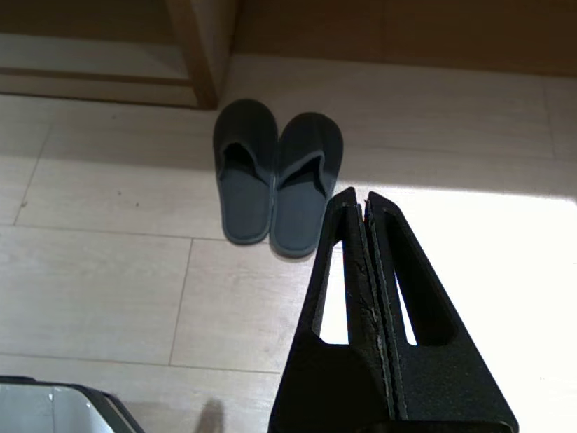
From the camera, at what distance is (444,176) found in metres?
0.765

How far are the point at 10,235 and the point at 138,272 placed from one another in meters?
0.219

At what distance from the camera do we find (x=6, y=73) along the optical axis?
2.647ft

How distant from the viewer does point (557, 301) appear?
2.194 ft

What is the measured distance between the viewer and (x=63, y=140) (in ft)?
2.695

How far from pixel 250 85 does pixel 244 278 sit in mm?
370

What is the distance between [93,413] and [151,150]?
498 millimetres

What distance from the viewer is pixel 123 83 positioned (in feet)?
2.607

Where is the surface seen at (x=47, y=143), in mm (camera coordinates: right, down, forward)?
(-416, -127, 820)

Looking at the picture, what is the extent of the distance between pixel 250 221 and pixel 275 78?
0.975 feet

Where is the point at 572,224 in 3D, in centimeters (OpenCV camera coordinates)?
(47.8, 1.3, 71.8)

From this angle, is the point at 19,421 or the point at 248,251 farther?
the point at 248,251

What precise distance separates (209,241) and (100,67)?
0.349 m

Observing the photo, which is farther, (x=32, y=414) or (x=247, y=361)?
(x=247, y=361)

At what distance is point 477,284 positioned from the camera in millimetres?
687

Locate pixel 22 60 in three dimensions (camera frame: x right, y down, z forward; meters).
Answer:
(-0.444, -0.262, 0.797)

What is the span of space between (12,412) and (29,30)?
2.218 ft

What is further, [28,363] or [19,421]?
[28,363]

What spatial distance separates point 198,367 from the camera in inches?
25.90

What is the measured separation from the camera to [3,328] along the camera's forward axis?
2.269 ft

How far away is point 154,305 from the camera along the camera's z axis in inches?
27.48
